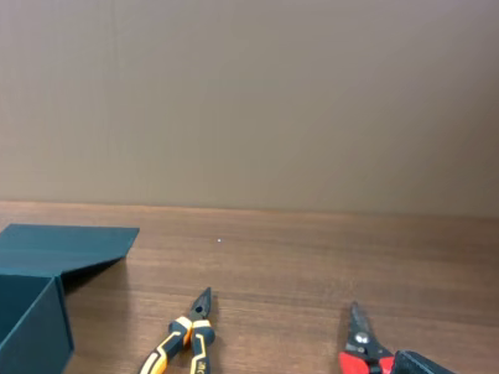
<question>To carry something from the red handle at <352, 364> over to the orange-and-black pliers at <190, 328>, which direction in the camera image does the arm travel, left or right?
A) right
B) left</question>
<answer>B</answer>
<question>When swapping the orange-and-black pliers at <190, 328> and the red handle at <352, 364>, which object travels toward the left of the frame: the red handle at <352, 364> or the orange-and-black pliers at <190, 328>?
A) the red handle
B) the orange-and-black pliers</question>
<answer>A</answer>
